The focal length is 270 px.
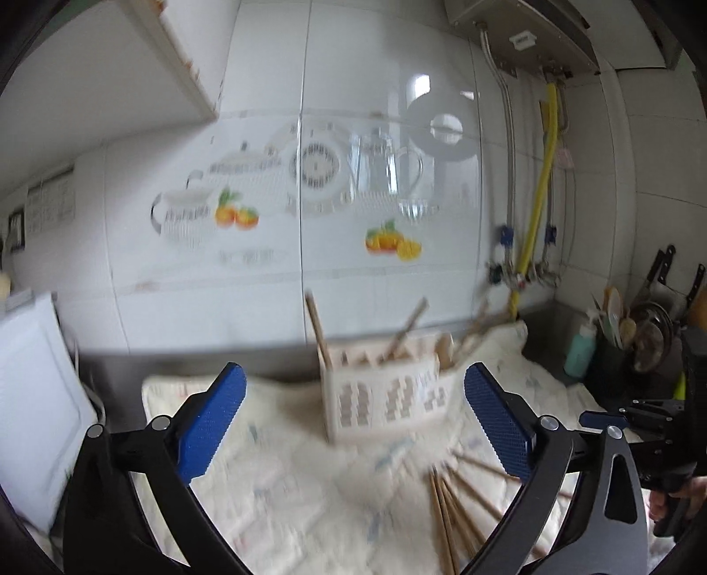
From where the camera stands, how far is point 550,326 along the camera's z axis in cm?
59.0

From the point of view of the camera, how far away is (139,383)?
1.135 feet

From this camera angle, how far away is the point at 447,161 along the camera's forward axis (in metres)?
0.42

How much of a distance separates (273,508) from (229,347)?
0.842ft

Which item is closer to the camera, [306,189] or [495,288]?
[306,189]

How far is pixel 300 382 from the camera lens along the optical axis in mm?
421

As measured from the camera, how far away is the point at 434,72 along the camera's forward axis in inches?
14.33

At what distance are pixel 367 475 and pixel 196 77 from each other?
49.9cm

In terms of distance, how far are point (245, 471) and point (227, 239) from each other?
1.065 ft

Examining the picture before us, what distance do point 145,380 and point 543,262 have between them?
2.701 ft

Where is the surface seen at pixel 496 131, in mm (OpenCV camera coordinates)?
(280, -308, 428)

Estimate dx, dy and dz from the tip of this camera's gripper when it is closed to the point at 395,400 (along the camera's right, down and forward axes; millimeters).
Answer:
(52, 115, 203)

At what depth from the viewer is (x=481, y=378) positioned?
96mm

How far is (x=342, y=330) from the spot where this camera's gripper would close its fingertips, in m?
0.32

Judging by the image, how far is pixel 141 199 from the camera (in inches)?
11.60

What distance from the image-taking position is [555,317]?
583 mm

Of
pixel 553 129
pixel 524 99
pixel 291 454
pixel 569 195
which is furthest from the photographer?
pixel 569 195

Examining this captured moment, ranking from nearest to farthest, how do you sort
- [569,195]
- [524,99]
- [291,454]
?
[291,454] → [524,99] → [569,195]

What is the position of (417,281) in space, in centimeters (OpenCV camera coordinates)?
(10.6, -0.9, 46.2)

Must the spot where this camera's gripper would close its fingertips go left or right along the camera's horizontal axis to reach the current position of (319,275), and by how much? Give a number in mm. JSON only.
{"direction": "left", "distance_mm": 55}

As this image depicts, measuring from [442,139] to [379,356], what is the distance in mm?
371

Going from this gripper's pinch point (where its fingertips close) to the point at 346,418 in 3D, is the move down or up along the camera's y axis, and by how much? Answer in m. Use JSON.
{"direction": "down", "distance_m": 0.139}

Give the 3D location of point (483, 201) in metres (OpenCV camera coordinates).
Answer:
(0.241, -0.161, 0.459)

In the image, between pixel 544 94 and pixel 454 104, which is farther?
pixel 544 94

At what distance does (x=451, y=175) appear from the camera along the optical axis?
0.43m

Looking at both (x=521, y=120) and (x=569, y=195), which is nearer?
(x=521, y=120)

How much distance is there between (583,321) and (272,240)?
71.8 centimetres
